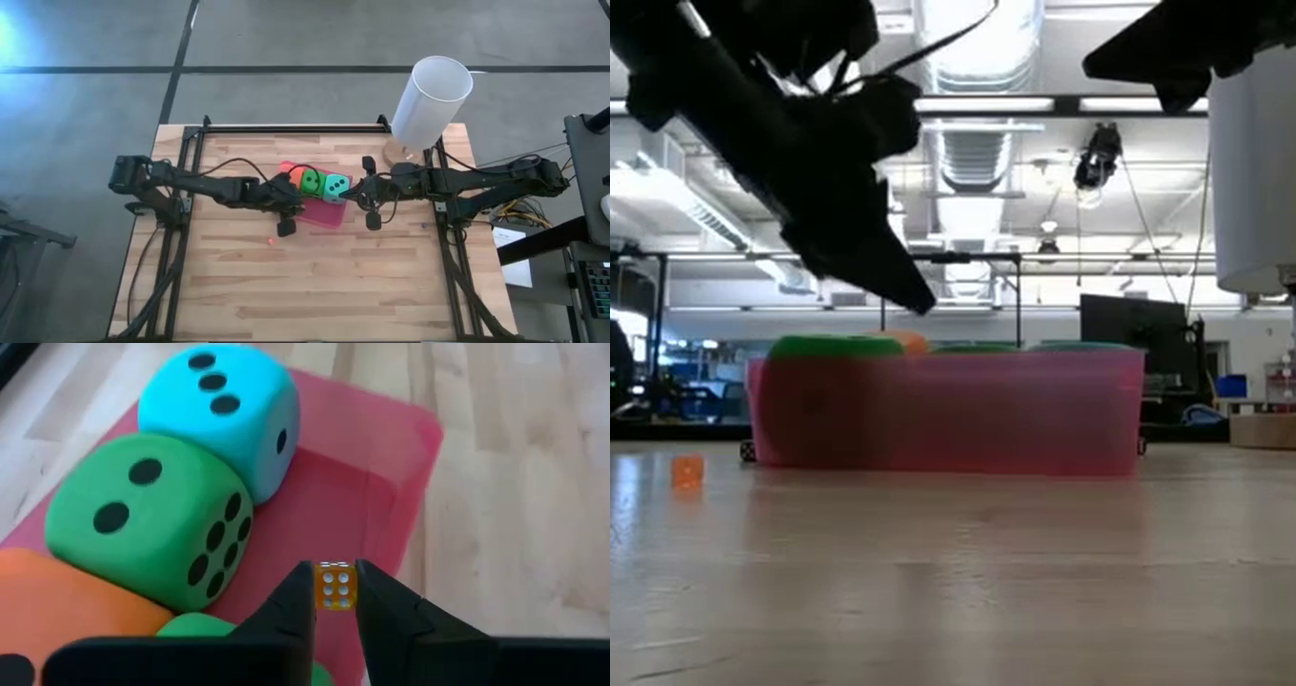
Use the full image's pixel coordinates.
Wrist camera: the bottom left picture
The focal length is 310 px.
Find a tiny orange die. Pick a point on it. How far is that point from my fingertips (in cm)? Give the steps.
Where the fingertips would meet: at (336, 571), depth ≈ 11.0 cm
Tiny orange die: at (336, 585), depth ≈ 10.2 cm
Ahead = object depth − fingertip depth = 10.2 − 11.0 = -0.8 cm
Right of the fingertips ≈ -0.1 cm
Down from the fingertips ≈ 0.3 cm
Total distance = √(ahead² + right² + down²) = √((-0.8)² + (-0.1)² + 0.3²) = 0.9 cm
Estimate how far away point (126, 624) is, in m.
0.127
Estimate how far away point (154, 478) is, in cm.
15.1
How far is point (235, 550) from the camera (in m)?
0.193
